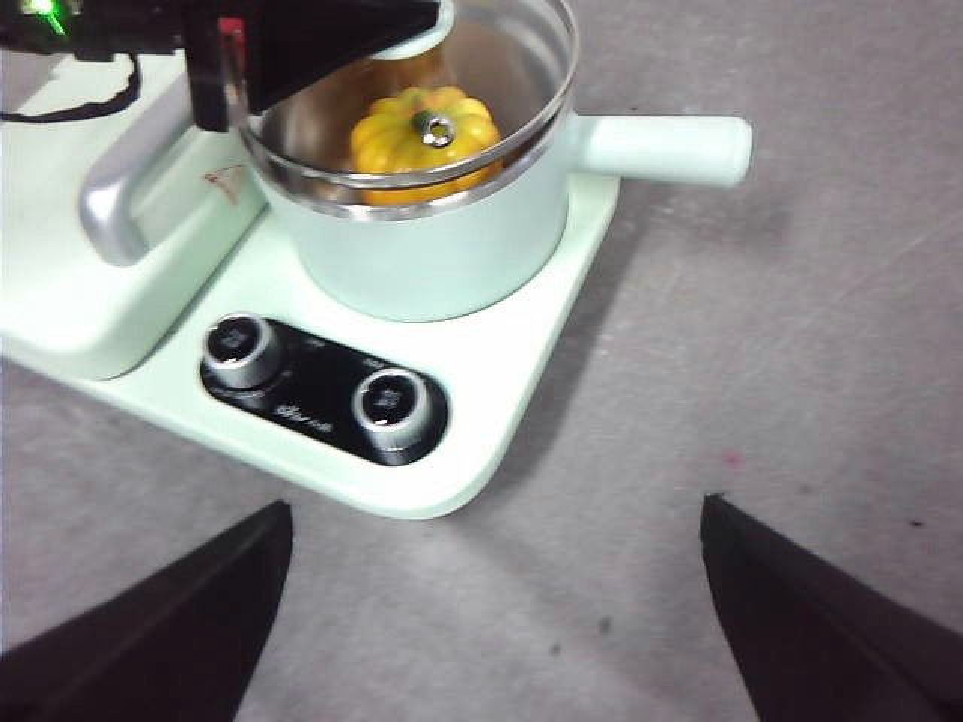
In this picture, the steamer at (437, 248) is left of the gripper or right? left
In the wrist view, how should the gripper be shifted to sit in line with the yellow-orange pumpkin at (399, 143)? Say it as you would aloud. left by two inches; up by two inches
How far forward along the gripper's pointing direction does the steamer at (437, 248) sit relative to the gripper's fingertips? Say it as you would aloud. eight inches
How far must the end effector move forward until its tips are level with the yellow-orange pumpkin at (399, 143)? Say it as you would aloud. ten inches
